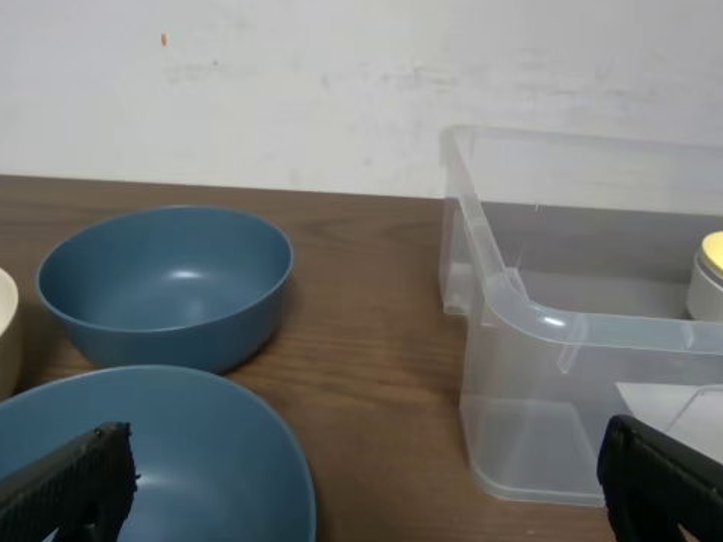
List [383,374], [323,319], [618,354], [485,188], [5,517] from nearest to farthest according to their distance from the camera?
1. [5,517]
2. [618,354]
3. [383,374]
4. [323,319]
5. [485,188]

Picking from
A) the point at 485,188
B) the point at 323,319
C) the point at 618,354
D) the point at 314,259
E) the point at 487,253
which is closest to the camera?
the point at 618,354

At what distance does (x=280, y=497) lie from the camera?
0.225 meters

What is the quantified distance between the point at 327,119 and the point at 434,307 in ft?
0.881

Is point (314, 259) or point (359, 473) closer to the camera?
point (359, 473)

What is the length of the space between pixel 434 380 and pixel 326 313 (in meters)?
0.106

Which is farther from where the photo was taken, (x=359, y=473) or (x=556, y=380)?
(x=359, y=473)

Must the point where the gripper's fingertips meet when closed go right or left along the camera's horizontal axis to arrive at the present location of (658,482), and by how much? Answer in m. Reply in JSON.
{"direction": "right", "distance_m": 0.047}

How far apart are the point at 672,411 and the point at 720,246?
25.0cm

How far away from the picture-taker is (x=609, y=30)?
50.9 centimetres

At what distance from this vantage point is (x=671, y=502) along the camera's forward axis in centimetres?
7.1

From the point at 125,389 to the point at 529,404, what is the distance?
203 millimetres

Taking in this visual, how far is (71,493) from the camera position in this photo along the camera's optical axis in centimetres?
7.9

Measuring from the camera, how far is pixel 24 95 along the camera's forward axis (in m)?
0.547

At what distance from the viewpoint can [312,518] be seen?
7.53 inches

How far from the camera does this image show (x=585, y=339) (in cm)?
18.6

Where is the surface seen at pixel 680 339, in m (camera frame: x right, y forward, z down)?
(0.124, 0.189, 0.027)

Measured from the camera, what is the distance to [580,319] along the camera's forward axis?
0.192 m

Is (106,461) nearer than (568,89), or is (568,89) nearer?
(106,461)

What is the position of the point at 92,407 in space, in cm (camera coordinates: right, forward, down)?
(-14.0, 25.2, 7.1)

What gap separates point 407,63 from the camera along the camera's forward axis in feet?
1.726

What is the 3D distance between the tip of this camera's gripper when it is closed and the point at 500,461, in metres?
0.184

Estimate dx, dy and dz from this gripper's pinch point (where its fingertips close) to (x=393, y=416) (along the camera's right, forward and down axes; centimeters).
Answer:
(2.2, 21.6, 5.8)

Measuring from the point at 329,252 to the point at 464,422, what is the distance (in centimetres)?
23.5

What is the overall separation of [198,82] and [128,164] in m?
0.140

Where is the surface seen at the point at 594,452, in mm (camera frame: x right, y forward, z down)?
(113, 237, 88)

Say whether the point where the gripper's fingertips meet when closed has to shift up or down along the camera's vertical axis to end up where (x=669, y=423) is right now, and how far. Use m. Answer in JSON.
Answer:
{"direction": "down", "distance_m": 0.034}
